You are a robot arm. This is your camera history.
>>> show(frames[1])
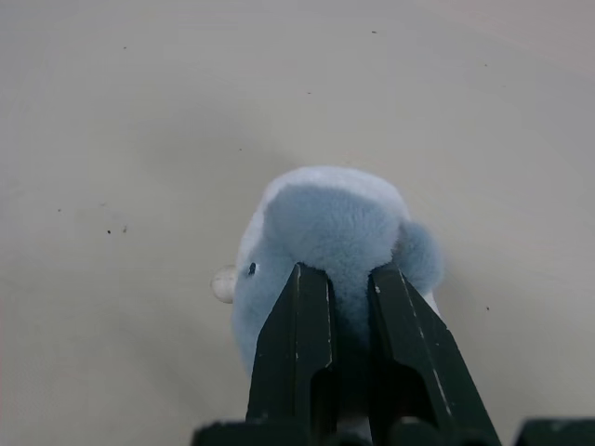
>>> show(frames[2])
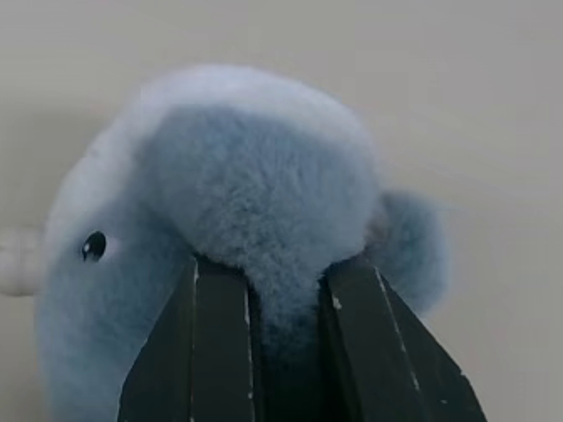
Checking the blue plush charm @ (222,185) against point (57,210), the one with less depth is the blue plush charm @ (222,185).
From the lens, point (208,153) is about 8.6cm away.
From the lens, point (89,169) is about 10.2cm away.
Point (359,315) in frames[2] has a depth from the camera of 7.5cm.
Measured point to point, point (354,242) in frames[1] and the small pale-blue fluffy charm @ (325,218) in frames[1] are 0.9cm apart.
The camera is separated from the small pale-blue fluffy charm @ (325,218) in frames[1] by 8.3cm.
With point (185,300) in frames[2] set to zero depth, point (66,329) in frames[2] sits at 2.2cm.
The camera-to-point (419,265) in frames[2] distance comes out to 9.8cm.
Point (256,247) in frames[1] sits 9.8cm from the camera.
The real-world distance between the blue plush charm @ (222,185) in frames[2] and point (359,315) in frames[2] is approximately 2.4cm.
